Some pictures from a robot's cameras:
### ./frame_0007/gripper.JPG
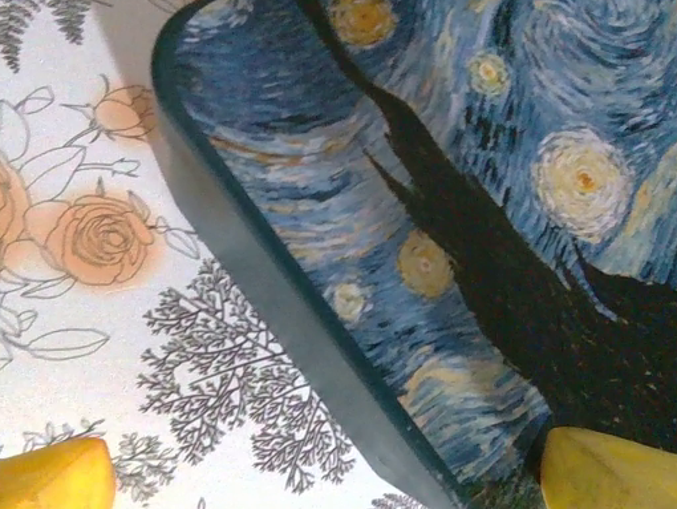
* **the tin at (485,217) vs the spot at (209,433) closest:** tin at (485,217)
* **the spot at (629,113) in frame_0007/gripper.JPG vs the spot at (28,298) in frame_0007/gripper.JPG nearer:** spot at (629,113) in frame_0007/gripper.JPG
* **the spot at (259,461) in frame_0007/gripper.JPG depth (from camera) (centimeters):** 15
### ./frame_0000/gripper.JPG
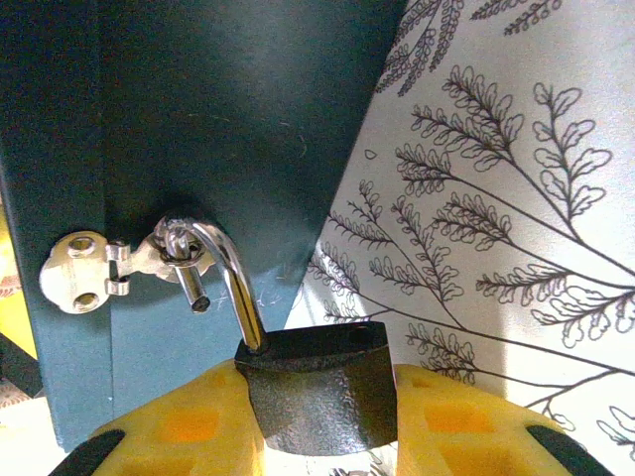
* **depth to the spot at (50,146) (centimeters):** 6
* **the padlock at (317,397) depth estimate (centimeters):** 8
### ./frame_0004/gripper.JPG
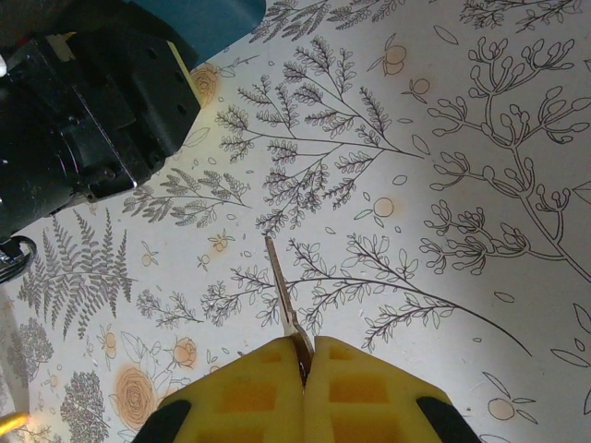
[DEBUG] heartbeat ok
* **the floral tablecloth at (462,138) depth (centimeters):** 15
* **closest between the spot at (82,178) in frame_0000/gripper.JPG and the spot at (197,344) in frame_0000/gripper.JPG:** spot at (82,178) in frame_0000/gripper.JPG
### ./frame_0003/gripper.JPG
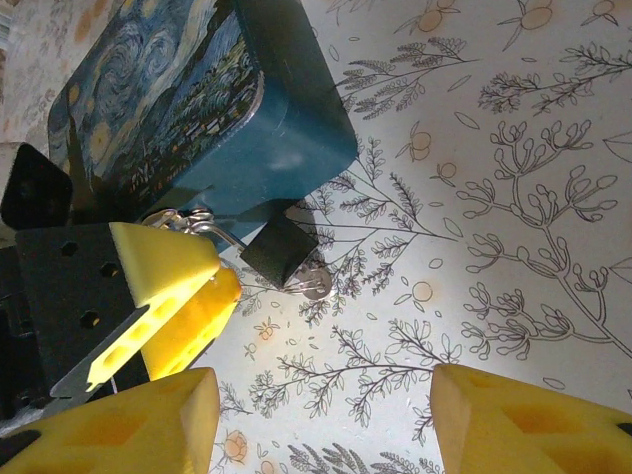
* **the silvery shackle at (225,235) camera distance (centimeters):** 20
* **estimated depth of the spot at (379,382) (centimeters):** 18
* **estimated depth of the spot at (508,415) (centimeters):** 7
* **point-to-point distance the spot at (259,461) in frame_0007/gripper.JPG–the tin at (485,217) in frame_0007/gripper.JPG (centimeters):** 10
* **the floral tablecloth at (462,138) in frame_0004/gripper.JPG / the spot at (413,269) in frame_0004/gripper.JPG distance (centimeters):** 6
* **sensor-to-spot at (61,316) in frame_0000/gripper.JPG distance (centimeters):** 9
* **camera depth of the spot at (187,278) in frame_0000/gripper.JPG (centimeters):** 9
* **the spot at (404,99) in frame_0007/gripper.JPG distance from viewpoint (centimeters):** 10
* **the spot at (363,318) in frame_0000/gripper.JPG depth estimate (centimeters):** 11
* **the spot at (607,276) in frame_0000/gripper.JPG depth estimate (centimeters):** 6
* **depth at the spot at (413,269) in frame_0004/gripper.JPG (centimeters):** 15
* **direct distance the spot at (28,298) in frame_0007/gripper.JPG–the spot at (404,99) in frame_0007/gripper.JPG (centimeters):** 11
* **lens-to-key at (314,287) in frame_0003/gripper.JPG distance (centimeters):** 21
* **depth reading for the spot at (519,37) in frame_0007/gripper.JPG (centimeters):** 11
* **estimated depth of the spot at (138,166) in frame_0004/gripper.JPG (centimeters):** 14
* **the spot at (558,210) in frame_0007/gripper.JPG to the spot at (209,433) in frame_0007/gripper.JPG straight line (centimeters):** 11
